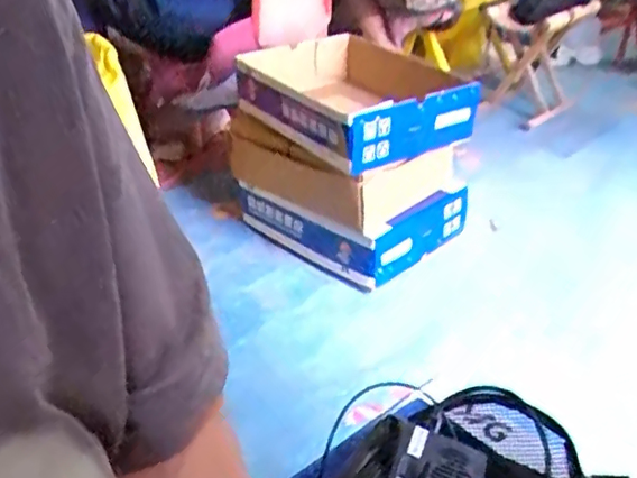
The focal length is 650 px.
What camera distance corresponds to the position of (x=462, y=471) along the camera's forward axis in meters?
0.517

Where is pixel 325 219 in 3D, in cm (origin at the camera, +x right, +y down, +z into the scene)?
(1.4, -3.7, 123.7)

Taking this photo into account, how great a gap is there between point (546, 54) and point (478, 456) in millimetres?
1610

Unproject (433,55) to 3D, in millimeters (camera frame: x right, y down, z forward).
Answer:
(352, -561, 2000)

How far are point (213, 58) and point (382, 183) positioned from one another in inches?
21.23

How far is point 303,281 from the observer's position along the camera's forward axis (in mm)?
1335

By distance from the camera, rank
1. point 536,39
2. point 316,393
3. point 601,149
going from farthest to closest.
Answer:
point 536,39
point 601,149
point 316,393

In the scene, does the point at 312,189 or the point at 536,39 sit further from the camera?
the point at 536,39

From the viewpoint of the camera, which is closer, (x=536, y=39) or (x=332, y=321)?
(x=332, y=321)

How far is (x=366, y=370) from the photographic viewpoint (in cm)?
117.8

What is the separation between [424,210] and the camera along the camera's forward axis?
127.0cm

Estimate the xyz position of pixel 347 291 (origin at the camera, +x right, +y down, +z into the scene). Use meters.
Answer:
(0.057, 0.103, 1.293)

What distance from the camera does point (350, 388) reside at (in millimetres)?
1161

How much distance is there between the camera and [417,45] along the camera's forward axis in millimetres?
2045

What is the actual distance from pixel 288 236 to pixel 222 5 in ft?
1.754

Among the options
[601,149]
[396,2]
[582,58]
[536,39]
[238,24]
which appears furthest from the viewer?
[582,58]

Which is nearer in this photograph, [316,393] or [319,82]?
[316,393]

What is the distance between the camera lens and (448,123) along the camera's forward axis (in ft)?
3.969

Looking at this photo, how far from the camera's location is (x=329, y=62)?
146.4cm

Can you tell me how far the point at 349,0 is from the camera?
85.70 inches

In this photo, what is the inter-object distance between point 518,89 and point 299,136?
0.985 m

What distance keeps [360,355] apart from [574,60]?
1.581m

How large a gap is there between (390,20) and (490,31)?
0.313 m
